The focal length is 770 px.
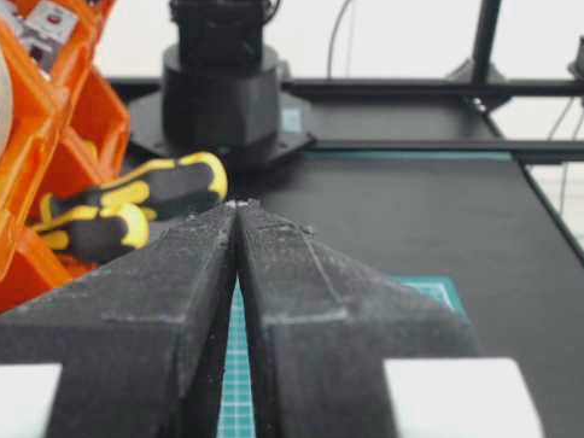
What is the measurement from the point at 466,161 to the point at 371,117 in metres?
0.14

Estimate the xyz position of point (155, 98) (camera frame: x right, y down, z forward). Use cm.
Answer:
(-15.4, -13.6, 85.6)

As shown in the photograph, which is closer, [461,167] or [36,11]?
[36,11]

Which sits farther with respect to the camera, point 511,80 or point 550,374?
point 511,80

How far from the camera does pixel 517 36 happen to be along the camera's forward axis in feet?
6.27

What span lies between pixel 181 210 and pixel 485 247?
289 mm

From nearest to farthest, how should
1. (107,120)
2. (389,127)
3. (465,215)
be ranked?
(107,120) < (465,215) < (389,127)

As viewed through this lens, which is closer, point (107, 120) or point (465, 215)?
point (107, 120)

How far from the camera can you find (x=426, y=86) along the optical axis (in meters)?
0.94

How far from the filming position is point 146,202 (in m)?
0.39

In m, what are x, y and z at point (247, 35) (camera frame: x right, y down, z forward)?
(-0.043, -0.181, 0.749)

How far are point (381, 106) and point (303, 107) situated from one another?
0.12 metres

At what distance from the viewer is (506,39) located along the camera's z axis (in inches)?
75.05

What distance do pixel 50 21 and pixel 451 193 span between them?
48.0 centimetres

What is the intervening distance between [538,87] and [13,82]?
2.631ft

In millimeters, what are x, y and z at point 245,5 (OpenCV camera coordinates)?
(-45, -206, 732)

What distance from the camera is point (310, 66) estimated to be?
1.99 m

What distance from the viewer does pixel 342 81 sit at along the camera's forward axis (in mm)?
928

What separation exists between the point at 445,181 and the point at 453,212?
0.191 feet

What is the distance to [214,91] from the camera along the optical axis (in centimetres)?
74.4

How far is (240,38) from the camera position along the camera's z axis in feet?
2.45

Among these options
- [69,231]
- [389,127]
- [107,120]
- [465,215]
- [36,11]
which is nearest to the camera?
[69,231]

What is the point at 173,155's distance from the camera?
754mm
